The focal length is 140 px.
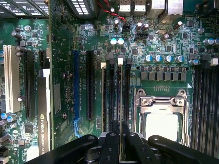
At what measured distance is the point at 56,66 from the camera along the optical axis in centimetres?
11.9

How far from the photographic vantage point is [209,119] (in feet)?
0.601

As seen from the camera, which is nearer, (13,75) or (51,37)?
(51,37)

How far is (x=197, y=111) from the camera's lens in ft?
0.600

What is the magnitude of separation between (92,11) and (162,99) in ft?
0.464

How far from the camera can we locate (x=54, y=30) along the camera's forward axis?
0.114 m

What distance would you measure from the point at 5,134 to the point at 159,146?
8.01 inches

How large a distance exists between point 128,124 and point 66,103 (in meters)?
0.090

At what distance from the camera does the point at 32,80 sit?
179mm

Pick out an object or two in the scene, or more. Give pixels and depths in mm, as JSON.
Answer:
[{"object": "CPU socket", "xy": [161, 116], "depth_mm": 178}, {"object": "white latch", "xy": [120, 61], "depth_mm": 161}]

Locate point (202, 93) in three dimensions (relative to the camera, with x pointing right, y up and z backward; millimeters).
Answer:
(127, -14, -181)

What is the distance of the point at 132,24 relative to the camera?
176 mm

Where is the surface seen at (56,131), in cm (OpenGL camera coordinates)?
(-4.7, -4.3, -12.0)

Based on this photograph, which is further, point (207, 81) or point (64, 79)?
point (207, 81)

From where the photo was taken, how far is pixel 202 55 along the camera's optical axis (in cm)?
17.5

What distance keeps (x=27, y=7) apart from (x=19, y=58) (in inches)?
2.74

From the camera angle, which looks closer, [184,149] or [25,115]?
[184,149]

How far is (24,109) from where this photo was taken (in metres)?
0.185
